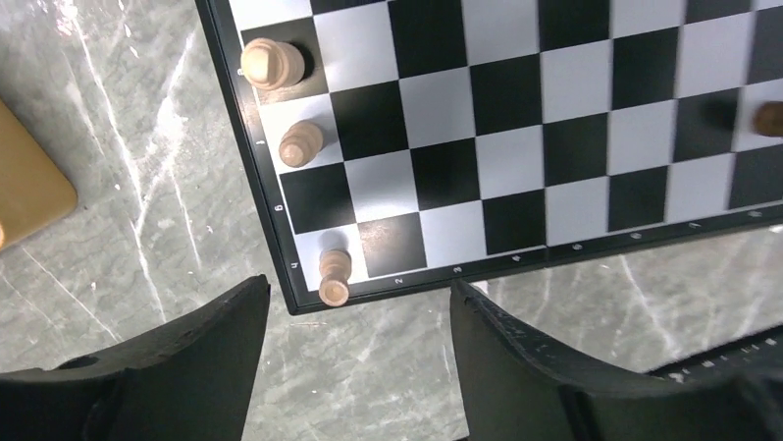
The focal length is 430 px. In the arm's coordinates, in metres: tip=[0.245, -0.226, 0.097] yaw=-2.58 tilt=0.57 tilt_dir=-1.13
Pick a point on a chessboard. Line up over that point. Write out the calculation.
Chessboard: pixel (535, 128)
Where the gripper would land: (354, 230)
Gap right in the image ≈ 0.085 m
Gap up in the image ≈ 0.051 m
Image right, in the arm's axes = (cos(yaw), sin(yaw)) = (cos(-2.58), sin(-2.58)) = (-0.846, -0.533)
Image up, in the arm's axes = (-sin(yaw), cos(yaw)) = (0.533, -0.846)
Move = gap right × image right + gap up × image up = 0.085 × (-0.846, -0.533) + 0.051 × (0.533, -0.846) = (-0.045, -0.088) m
Goal = tip + move = (0.245, -0.226) + (-0.045, -0.088) = (0.200, -0.314) m
Distance to move = √((-0.045)² + (-0.088)²) = 0.099 m
Already lined up (within 0.02 m)? 0.099 ≥ 0.02, so no
